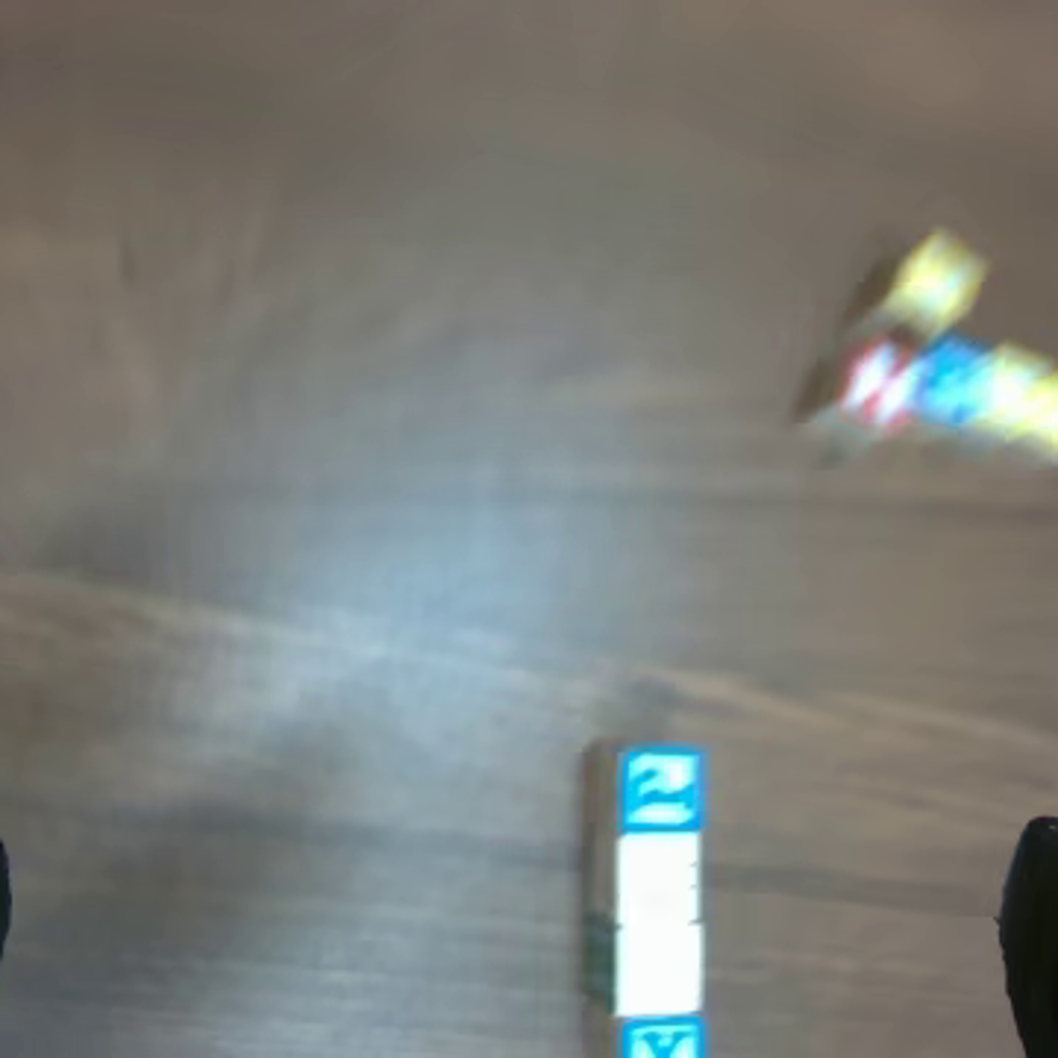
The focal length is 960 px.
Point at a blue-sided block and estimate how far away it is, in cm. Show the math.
Location: (659, 768)
Edge pixels: (661, 747), (661, 830)
Span in pixels = 830 − 747 = 83 px
Physical span ≈ 2.8 cm
Distance = focal length × physical span ÷ span in pixels = 960 × 2.8 ÷ 83 = 32.4 cm
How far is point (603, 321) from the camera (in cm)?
39.3
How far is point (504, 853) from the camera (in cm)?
34.9
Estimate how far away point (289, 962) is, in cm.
32.4
